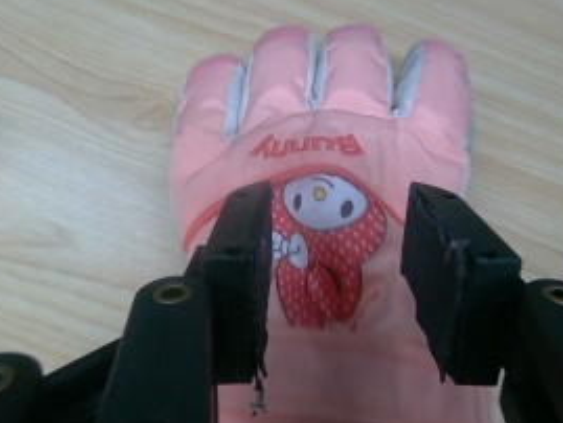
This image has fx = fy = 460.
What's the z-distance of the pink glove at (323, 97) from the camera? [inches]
Roughly 5.9 inches from the viewpoint.
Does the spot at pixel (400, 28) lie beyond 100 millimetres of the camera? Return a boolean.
true
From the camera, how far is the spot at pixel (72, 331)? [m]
Maybe 0.150 metres.
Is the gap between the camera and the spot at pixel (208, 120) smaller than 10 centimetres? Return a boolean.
false
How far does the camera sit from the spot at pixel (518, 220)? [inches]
It's about 7.4 inches away.
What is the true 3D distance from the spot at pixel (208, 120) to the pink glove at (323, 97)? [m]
Somewhere around 0.039 metres.
